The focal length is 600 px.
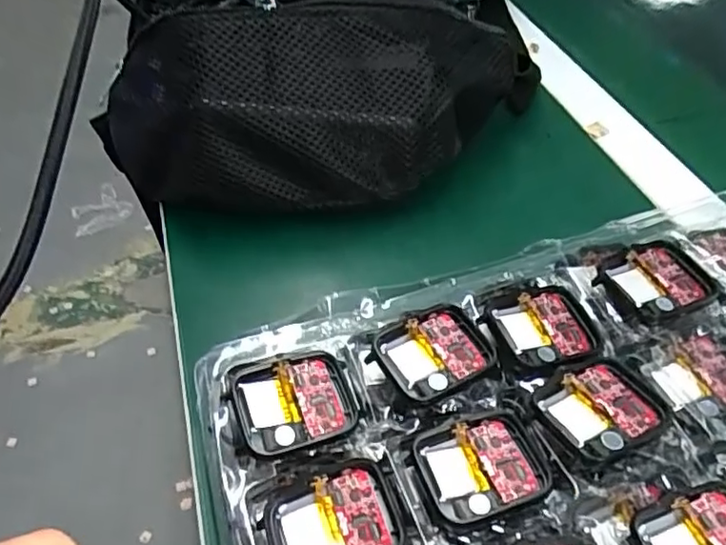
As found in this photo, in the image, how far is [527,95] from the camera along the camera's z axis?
444 millimetres

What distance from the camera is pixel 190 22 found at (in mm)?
329

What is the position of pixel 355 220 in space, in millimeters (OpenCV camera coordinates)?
(-4, -31, 365)

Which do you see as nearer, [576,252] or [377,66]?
[576,252]

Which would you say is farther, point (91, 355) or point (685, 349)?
point (91, 355)

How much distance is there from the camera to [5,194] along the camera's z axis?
4.641ft

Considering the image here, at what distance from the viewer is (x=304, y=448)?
21.5 centimetres

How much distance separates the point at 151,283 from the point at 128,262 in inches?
3.28

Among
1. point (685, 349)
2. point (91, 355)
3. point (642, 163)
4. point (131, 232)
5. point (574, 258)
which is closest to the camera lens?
point (685, 349)

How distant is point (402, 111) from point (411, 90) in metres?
0.013

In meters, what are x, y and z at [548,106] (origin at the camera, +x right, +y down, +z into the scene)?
(0.138, -0.124, 0.453)

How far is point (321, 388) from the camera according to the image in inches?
9.10

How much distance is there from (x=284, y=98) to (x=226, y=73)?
0.112 feet

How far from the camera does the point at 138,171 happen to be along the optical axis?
38.6 cm

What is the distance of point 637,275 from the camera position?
268 mm

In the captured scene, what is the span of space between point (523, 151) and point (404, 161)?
0.084 metres

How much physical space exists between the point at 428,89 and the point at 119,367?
39.29 inches

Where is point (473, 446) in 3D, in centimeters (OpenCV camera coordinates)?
(4.1, 6.4, 22.2)

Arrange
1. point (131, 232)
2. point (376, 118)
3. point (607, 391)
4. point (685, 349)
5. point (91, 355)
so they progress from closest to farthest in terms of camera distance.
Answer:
point (607, 391) < point (685, 349) < point (376, 118) < point (91, 355) < point (131, 232)

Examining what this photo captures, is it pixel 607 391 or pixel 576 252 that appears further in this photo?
pixel 576 252

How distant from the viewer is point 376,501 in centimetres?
20.2

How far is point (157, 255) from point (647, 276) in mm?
1161

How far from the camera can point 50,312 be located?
3.976ft
